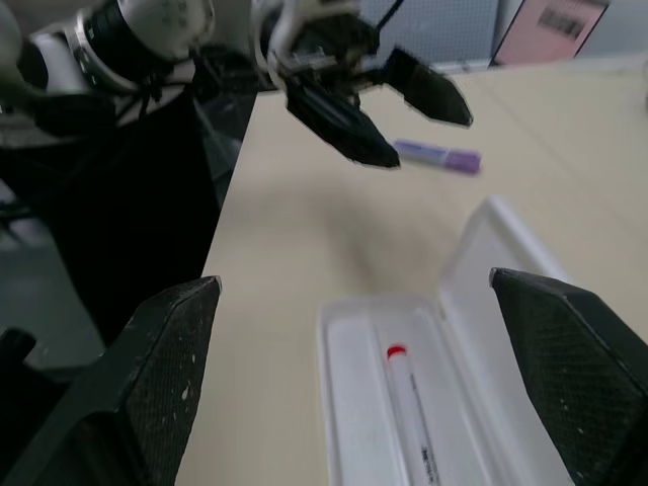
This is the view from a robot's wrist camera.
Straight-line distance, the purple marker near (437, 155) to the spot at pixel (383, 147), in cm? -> Approx. 26.8 cm.
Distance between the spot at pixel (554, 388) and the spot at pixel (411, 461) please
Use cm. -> Approx. 16.8 cm.
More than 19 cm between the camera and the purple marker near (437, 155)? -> Yes.
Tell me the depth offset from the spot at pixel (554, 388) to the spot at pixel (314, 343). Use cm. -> Approx. 20.8 cm.
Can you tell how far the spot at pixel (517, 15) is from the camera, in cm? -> Approx. 111.3 cm.
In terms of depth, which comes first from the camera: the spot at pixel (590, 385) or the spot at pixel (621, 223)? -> The spot at pixel (590, 385).
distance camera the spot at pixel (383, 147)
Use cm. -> Approx. 22.2 cm.
